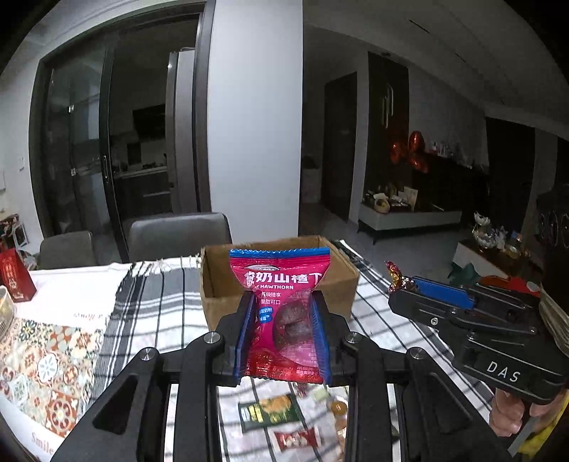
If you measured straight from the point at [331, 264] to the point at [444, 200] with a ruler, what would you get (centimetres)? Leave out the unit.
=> 330.4
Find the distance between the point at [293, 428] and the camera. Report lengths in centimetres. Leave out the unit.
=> 22.3
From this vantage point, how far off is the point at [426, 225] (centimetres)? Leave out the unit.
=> 246.9
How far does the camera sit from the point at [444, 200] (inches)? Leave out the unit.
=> 102.5
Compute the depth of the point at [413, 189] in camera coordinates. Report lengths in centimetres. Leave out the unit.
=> 227.5
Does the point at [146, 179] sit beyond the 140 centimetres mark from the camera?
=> yes
